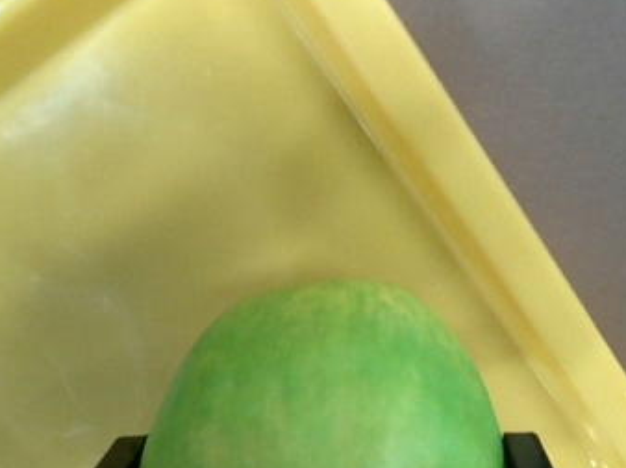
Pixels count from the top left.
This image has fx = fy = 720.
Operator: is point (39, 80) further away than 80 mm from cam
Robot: Yes.
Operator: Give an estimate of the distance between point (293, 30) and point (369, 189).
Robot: About 51 mm, straight-line.
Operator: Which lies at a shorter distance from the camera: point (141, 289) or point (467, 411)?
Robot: Point (467, 411) is in front.
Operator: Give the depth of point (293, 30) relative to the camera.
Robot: Its depth is about 190 mm.
